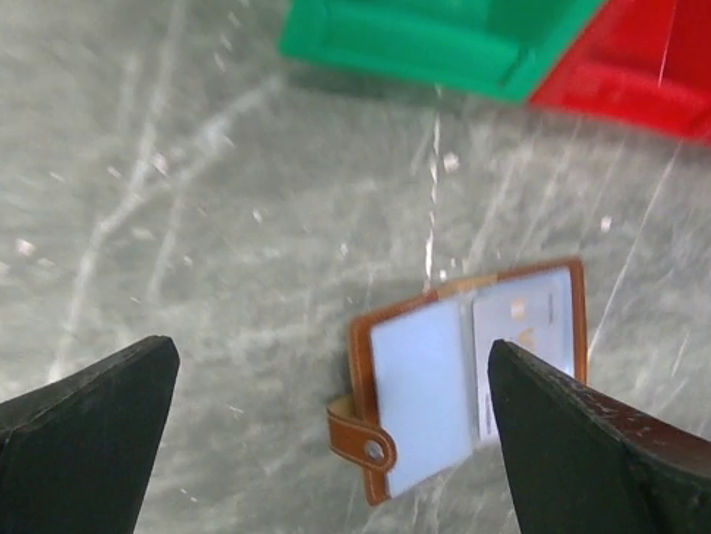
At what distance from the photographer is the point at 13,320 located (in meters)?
0.25

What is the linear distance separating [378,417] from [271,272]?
0.09 m

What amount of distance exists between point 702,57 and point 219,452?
33.4 centimetres

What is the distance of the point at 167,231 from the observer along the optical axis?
26.2cm

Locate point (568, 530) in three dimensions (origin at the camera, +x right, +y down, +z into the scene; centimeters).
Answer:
(4.0, 4.9, 10.5)

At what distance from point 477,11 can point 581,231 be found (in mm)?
138

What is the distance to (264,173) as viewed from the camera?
0.893 ft

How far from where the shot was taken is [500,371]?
5.81 inches

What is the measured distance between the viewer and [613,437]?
0.09 meters

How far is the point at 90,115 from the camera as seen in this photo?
0.800 feet

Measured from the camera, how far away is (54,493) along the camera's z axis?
95 mm

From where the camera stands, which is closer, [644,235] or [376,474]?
[376,474]

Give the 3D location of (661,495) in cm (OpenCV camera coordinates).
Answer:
(4.1, 3.0, 7.5)

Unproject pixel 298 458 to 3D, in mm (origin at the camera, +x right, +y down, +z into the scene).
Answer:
(-30, 102, 303)

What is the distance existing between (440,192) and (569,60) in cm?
8.7

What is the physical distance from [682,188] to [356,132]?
0.22 m

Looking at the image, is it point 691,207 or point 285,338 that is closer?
point 285,338

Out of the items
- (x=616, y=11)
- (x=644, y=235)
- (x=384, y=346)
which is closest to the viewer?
(x=616, y=11)

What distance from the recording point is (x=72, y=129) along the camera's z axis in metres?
0.24

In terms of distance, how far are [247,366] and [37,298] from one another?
0.10 m

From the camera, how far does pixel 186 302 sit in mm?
270

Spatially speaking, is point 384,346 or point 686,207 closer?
point 384,346

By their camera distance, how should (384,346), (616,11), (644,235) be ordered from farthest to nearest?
(644,235) > (384,346) > (616,11)
